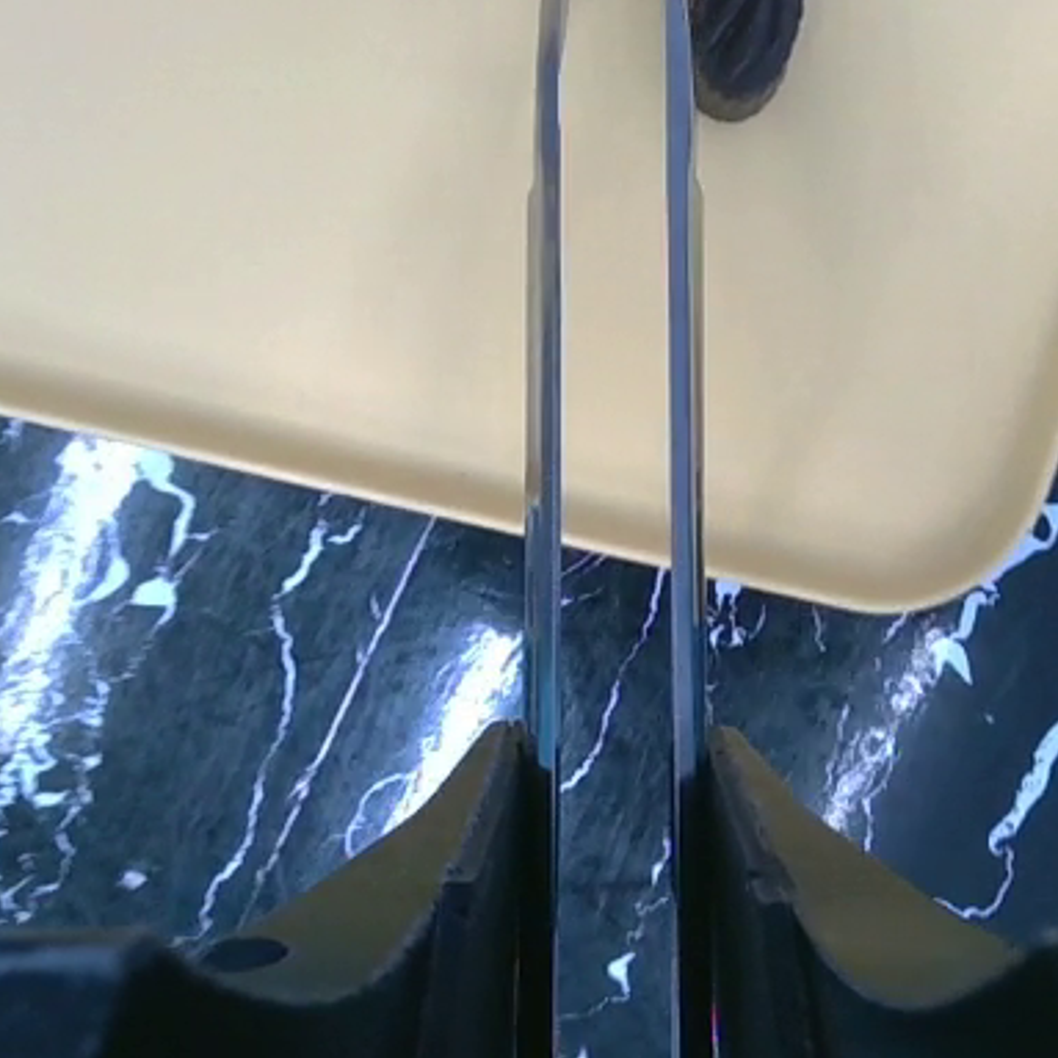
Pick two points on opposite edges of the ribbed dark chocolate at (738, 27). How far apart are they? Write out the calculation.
Real span ~ 2.1 cm
Endpoints: (691, 27), (799, 27)
Span in pixels = 799 - 691 = 108 px
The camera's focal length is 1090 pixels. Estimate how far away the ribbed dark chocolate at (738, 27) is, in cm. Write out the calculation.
Depth = focal length * real span / span in pixels = 1090 * 2.1 / 108 = 21.2 cm
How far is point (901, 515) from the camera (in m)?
0.24
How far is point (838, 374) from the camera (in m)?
0.24
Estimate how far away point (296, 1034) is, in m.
0.04
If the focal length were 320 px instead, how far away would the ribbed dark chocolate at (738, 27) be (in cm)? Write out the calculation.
Depth = focal length * real span / span in pixels = 320 * 2.1 / 108 = 6.2 cm
